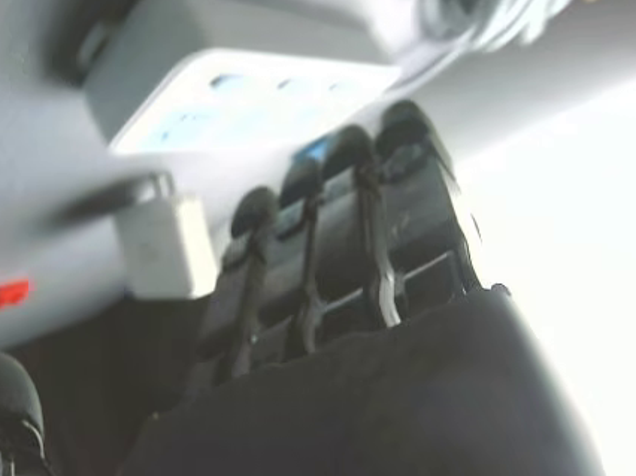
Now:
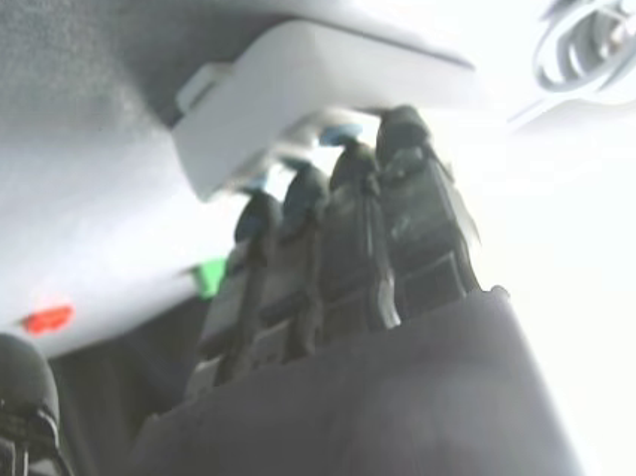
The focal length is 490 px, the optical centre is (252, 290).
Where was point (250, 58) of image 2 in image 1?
[136, 14]
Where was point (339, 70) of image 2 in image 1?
[213, 20]
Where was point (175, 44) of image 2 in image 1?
[63, 1]
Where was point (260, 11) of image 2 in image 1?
out of view
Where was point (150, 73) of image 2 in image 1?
[46, 30]
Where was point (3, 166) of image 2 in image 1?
out of view
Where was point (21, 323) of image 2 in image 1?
out of view
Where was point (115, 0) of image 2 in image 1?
out of view
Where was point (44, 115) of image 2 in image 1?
out of view
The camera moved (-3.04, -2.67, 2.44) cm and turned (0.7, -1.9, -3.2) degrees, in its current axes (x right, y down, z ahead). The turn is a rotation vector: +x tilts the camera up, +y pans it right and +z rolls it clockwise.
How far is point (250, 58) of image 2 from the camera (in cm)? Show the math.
Same point in image 1: (136, 14)
Lens distortion: small
Corrected for the turn = (136, 14) rotated by (-0.7, 1.9, 3.2) degrees = (169, 18)
Parallax in x = 169 − 250 = -81 px
Pixels from centre = 169 − 252 = -83 px
Depth = (focal length × move right − pixels from centre × move ahead) / parallax = (490 × (-3.04) − (-83) × 2.44) / (-81) = (-1489.6 − (-202.52)) / (-81) = -1287.08 / (-81) = 15.9 cm
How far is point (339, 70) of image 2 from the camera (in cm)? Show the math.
Same point in image 1: (213, 20)
Lens distortion: small
Corrected for the turn = (213, 20) rotated by (-0.7, 1.9, 3.2) degrees = (244, 27)
Parallax in x = 244 − 339 = -95 px
Pixels from centre = 244 − 252 = -8 px
Depth = (focal length × move right − pixels from centre × move ahead) / parallax = (490 × (-3.04) − (-8) × 2.44) / (-95) = (-1489.6 − (-19.52)) / (-95) = -1470.08 / (-95) = 15.5 cm
